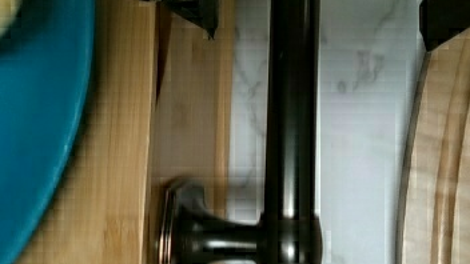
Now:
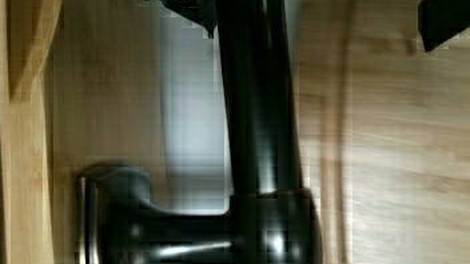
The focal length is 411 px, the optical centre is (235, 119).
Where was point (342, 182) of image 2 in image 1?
[454, 214]
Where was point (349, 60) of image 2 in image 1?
[469, 111]
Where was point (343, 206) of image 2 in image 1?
[453, 234]
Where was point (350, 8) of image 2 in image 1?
out of view
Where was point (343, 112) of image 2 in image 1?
[460, 155]
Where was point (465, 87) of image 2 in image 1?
out of view
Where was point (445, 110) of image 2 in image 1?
out of view
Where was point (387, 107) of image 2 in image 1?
out of view
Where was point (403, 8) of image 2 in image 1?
out of view
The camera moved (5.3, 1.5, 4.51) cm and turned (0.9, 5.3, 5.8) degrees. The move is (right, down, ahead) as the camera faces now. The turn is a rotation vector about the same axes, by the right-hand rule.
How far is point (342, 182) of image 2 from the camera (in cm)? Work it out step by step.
Match in image 1: (454, 214)
Lens distortion: small
Without the rotation = (454, 214) rotated by (-0.9, -5.3, -5.8) degrees = (416, 197)
Parallax in x = 416 - 342 = 74 px
Pixels from centre = 416 - 235 = 181 px
Depth = (focal length * move right - pixels from centre * move ahead) / parallax = (411 * 5.3 - 181 * 4.51) / 74 = (2178.3 - 816.31) / 74 = 1361.99 / 74 = 18.4 cm
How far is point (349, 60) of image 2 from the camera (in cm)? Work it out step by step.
Match in image 1: (469, 111)
Lens distortion: small
Without the rotation = (469, 111) rotated by (-0.9, -5.3, -5.8) degrees = (419, 97)
Parallax in x = 419 - 349 = 70 px
Pixels from centre = 419 - 235 = 184 px
Depth = (focal length * move right - pixels from centre * move ahead) / parallax = (411 * 5.3 - 184 * 4.51) / 70 = (2178.3 - 829.84) / 70 = 1348.46 / 70 = 19.3 cm
